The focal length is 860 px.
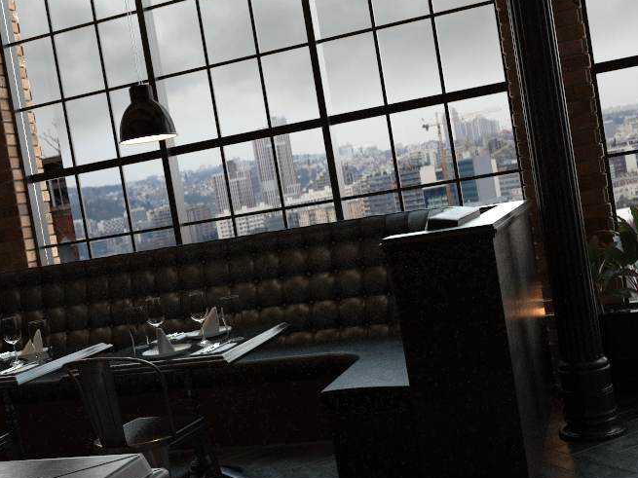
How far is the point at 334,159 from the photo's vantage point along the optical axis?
19.1ft

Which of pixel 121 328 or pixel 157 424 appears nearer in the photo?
pixel 157 424

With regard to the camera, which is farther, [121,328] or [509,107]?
[121,328]

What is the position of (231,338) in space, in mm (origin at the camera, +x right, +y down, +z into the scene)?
(-420, 475, 4115)

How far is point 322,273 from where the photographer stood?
5348mm

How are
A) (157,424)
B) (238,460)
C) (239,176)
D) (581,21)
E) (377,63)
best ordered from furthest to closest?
(239,176)
(377,63)
(581,21)
(238,460)
(157,424)

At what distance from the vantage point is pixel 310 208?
5.98 metres

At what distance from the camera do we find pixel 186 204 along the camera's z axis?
6261mm

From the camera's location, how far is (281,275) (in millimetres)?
5455

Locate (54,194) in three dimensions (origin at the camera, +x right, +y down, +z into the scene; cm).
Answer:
(-204, -34, 660)

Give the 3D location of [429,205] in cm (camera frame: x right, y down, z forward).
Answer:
(72, -22, 572)

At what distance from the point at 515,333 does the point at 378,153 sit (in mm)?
2316

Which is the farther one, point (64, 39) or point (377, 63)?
point (64, 39)

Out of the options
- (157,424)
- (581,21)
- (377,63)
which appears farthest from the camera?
(377,63)

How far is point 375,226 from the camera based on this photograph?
5.22 m

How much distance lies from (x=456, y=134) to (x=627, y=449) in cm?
237

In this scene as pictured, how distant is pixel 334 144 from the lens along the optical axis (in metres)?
5.86

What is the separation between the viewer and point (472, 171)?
18.4ft

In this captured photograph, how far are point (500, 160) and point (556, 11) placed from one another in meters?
0.96

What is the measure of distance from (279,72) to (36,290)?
2.29 metres

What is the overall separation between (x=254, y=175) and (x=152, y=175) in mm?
811

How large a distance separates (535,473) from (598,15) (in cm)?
295

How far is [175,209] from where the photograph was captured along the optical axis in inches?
244
